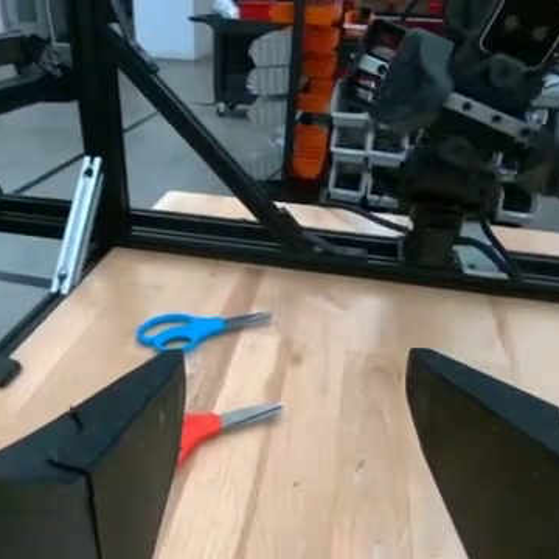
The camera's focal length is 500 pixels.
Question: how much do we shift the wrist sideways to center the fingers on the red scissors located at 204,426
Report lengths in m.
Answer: left by 0.040

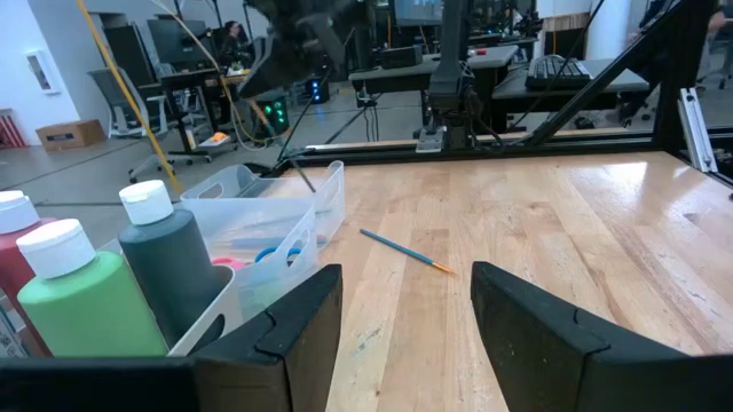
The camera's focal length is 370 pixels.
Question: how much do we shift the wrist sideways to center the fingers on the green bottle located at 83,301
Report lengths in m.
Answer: left by 0.160

